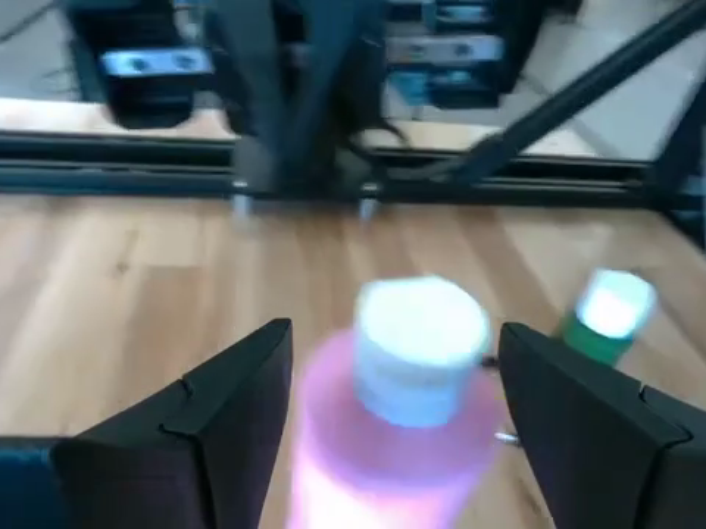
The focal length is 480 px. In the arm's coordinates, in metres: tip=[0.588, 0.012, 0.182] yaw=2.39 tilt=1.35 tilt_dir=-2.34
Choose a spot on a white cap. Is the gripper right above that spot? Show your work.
White cap: at (419, 341)
Spot straight below the gripper: (399, 351)
Offset right in the image ≈ 0.001 m
Offset up in the image ≈ -0.011 m (measured in the arm's xy plane; from this camera angle, the point appears above the landing spot)
Image right, in the arm's axes = (cos(yaw), sin(yaw)) = (cos(2.39), sin(2.39)) = (-0.731, 0.683)
Image up, in the arm's axes = (-sin(yaw), cos(yaw)) = (-0.683, -0.731)
Move = offset right * image right + offset up * image up = 0.001 * (-0.731, 0.683) + (-0.011) * (-0.683, -0.731) = (0.007, 0.009) m
Target = tip + move = (0.588, 0.012) + (0.007, 0.009) = (0.595, 0.021) m
Distance to move = sqrt(0.007^2 + 0.009^2) = 0.011 m
Lined up (within 0.02 m)? 0.011 < 0.02, so yes
